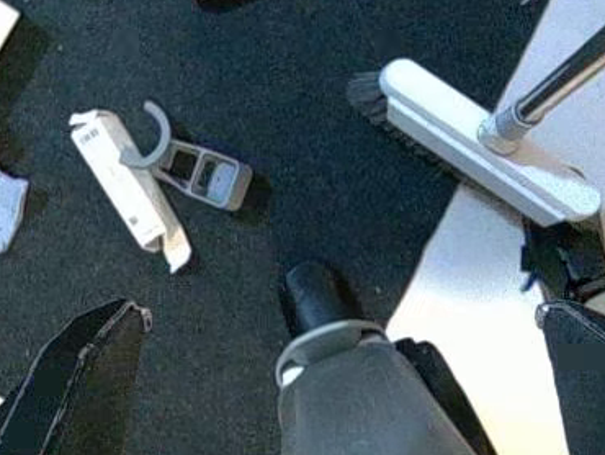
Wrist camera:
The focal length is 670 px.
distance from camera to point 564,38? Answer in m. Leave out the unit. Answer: 0.635
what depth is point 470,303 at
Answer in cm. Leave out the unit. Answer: 65.5
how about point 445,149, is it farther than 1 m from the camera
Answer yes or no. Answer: No
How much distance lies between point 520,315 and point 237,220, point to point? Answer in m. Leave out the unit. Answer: 0.295
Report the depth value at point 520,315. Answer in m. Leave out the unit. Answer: 0.656
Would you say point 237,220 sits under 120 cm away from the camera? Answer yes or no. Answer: Yes
